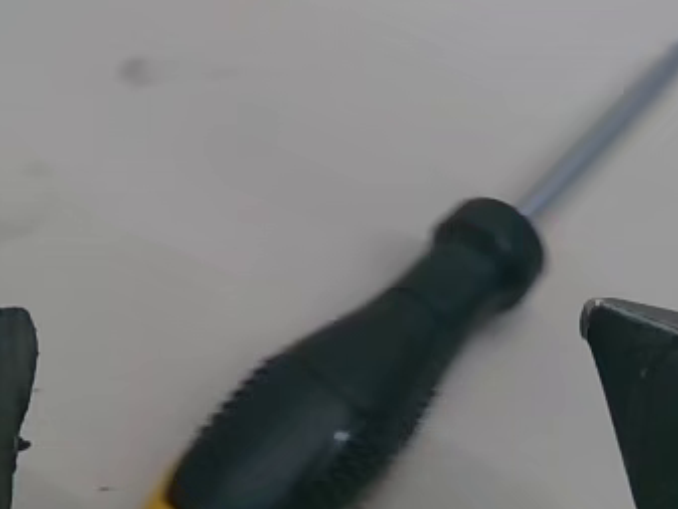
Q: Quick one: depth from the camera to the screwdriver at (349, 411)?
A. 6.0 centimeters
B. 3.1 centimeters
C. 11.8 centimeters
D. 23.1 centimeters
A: C.
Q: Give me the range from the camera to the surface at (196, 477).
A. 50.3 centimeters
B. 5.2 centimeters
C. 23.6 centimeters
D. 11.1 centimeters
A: D.
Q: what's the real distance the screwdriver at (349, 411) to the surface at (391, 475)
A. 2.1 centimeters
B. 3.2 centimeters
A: A.
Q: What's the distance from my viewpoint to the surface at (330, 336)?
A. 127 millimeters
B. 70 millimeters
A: A.
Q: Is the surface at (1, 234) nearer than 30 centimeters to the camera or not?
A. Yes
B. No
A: A.
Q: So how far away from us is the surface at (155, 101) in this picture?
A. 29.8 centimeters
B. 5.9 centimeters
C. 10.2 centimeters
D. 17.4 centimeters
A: D.
